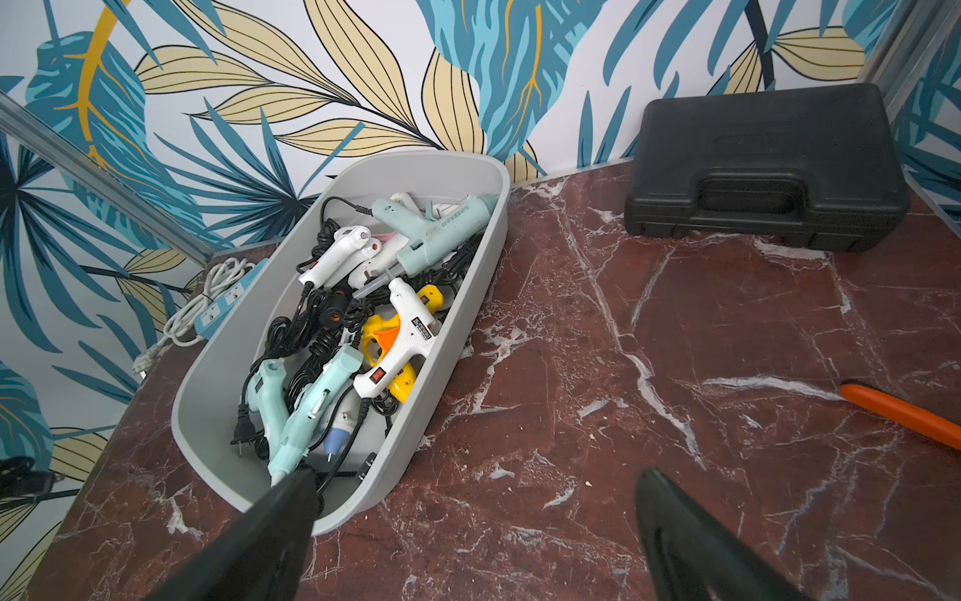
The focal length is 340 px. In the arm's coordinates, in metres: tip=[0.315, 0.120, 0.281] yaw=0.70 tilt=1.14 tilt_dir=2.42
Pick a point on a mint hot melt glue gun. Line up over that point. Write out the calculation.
Mint hot melt glue gun: at (435, 239)
Spot straight below the gripper: (564, 547)
Error right in the image ≈ -0.111 m
Error up in the image ≈ 0.307 m
Image right, in the arm's axes = (cos(yaw), sin(yaw)) = (cos(0.70), sin(0.70)) = (0.765, 0.644)
Image up, in the arm's axes = (-sin(yaw), cos(yaw)) = (-0.644, 0.765)
Move = error right × image right + error up × image up = -0.111 × (0.765, 0.644) + 0.307 × (-0.644, 0.765) = (-0.283, 0.163) m
New position = tip + move = (0.315, 0.120) + (-0.283, 0.163) = (0.032, 0.283) m
Distance to move = √((-0.283)² + 0.163²) = 0.327 m
Lined up before moving (within 0.02 m)? 0.327 ≥ 0.02, so no
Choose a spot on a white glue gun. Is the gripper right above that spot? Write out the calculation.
White glue gun: at (415, 336)
Spot straight below the gripper: (564, 547)
Error right in the image ≈ -0.130 m
Error up in the image ≈ 0.178 m
Image right, in the arm's axes = (cos(yaw), sin(yaw)) = (cos(0.70), sin(0.70)) = (0.765, 0.644)
Image up, in the arm's axes = (-sin(yaw), cos(yaw)) = (-0.644, 0.765)
Move = error right × image right + error up × image up = -0.130 × (0.765, 0.644) + 0.178 × (-0.644, 0.765) = (-0.214, 0.052) m
New position = tip + move = (0.315, 0.120) + (-0.214, 0.052) = (0.101, 0.172) m
Distance to move = √((-0.214)² + 0.052²) = 0.220 m
Lined up (within 0.02 m)? 0.220 ≥ 0.02, so no
